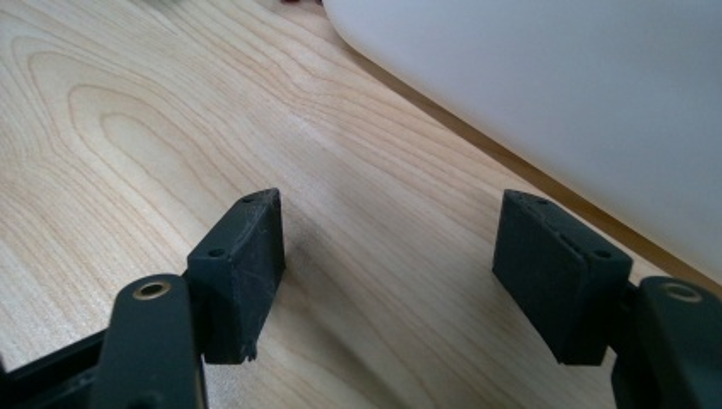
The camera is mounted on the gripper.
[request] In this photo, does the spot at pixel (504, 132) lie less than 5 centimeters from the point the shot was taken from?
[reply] No
